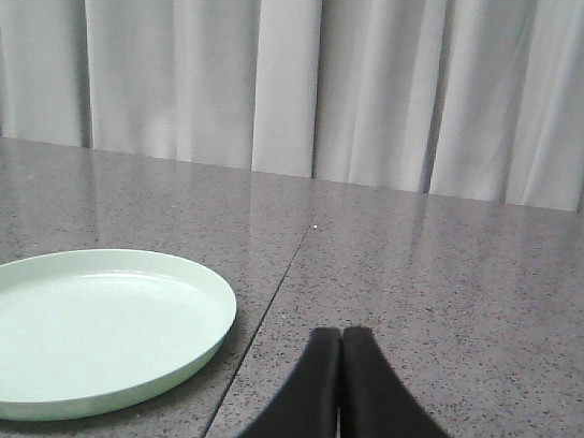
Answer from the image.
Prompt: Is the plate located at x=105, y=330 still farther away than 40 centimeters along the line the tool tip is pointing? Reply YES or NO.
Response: NO.

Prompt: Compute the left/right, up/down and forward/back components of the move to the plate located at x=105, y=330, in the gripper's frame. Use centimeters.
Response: 15.2 centimeters to the left; 11.5 centimeters down; 20.4 centimeters forward.

